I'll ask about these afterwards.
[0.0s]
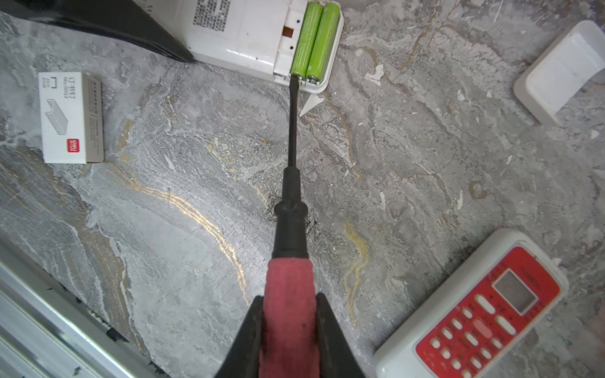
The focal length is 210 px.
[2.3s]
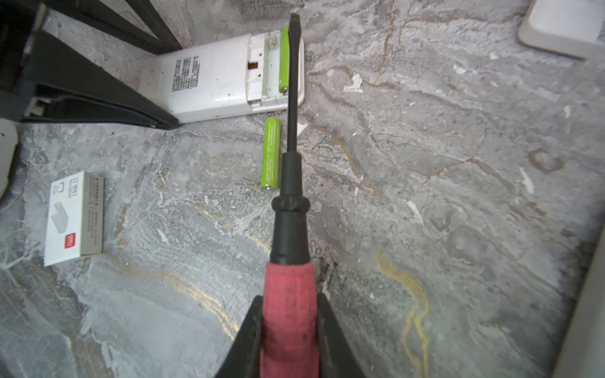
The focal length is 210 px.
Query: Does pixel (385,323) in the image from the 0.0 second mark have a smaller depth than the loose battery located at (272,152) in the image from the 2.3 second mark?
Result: No.
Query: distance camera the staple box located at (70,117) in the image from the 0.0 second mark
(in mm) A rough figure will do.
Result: 142mm.
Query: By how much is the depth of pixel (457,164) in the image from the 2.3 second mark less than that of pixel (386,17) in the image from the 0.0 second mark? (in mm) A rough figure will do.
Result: 31mm.
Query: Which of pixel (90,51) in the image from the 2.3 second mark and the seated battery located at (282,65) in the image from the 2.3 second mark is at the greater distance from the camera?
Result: Pixel (90,51) in the image from the 2.3 second mark.
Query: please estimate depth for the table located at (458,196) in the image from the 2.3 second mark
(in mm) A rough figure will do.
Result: 112mm.
